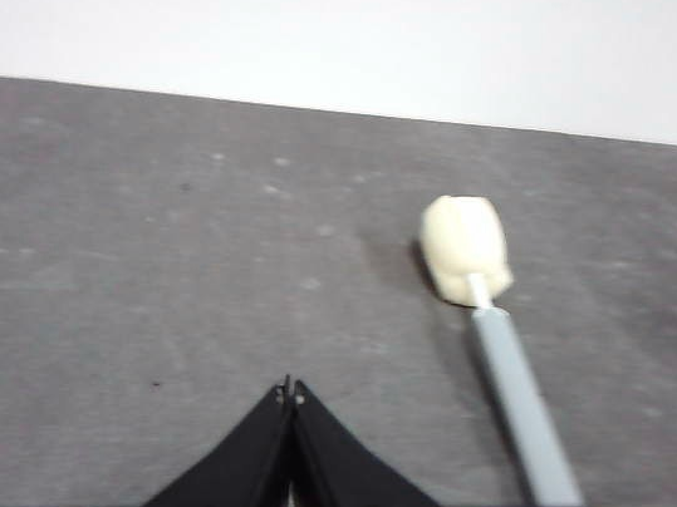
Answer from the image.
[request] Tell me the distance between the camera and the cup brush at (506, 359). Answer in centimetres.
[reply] about 32.3 cm
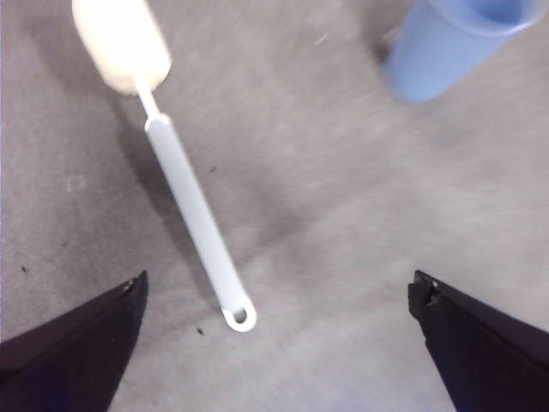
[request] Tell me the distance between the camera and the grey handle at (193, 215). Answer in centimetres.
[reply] about 25.2 cm
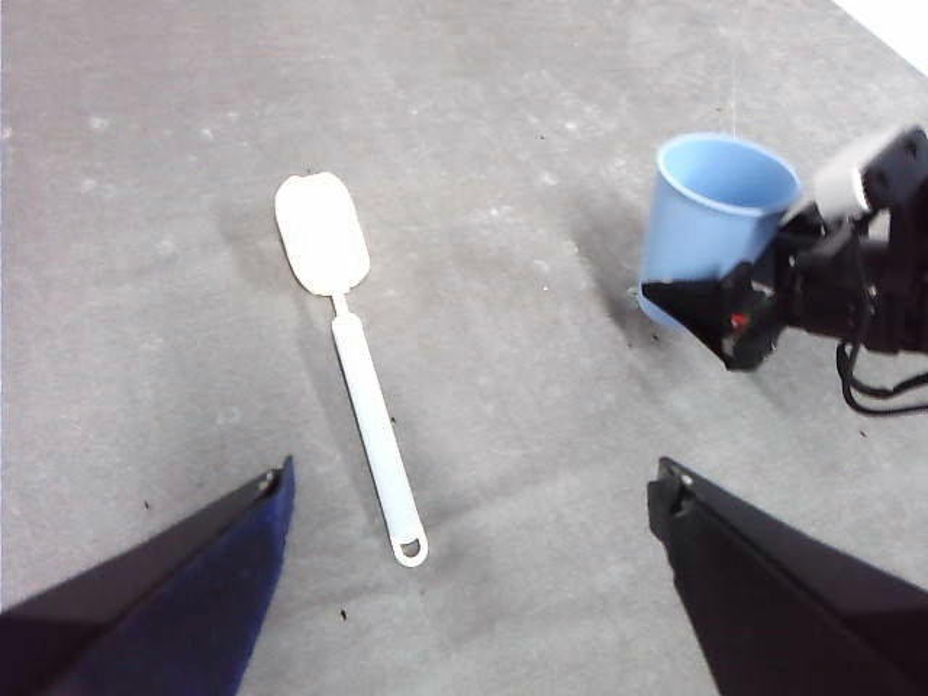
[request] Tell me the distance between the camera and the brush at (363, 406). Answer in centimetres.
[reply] about 40.3 cm
